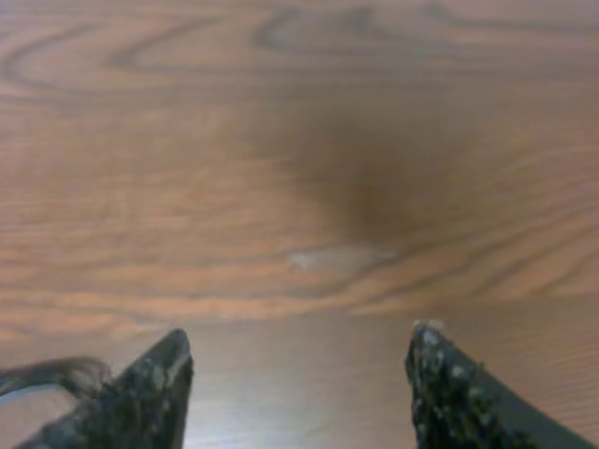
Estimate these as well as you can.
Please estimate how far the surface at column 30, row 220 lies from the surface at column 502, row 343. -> About 38.6 cm.
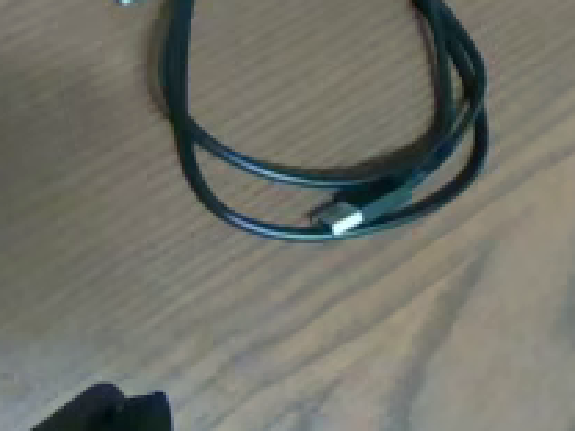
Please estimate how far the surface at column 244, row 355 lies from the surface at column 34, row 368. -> About 6.1 cm.
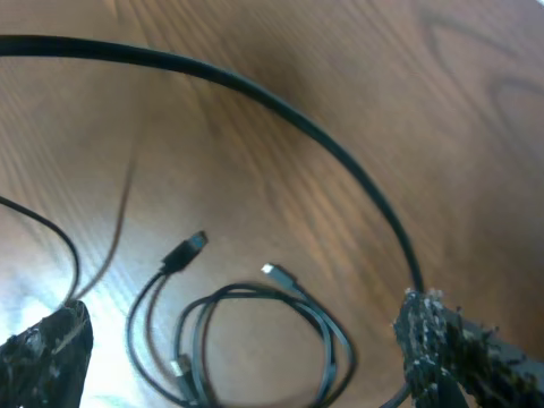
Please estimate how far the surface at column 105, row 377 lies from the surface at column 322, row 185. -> About 24.3 cm.
